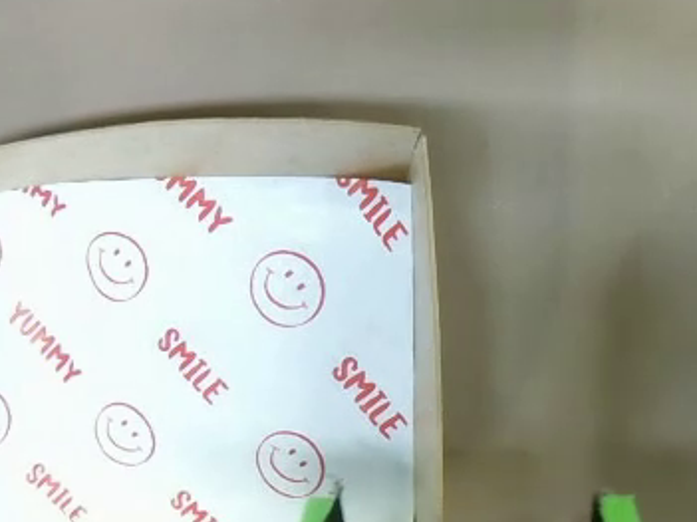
how far away is point (624, 217) from the camera in this shot
Report lengths in cm.
=> about 14.3 cm
Point (26, 401) is how far from the camera? Report lengths in cm.
=> about 18.6 cm
From where this photo was taken, how far away is point (12, 505)? Report lengths in cm.
=> about 19.2 cm
What's the camera's distance to point (672, 439)? Report lengths in cm.
=> about 14.7 cm
What distance is there between point (106, 274) and point (92, 151)? Report lengths in cm.
=> about 3.1 cm
Guess how far point (92, 151) is from the lens. Report lengths in cm.
=> about 16.0 cm
how far away is point (106, 274) from the camera in this shot
Report lengths in cm.
=> about 17.2 cm
Depth reading at point (282, 326)? Report lengths in cm.
=> about 16.3 cm
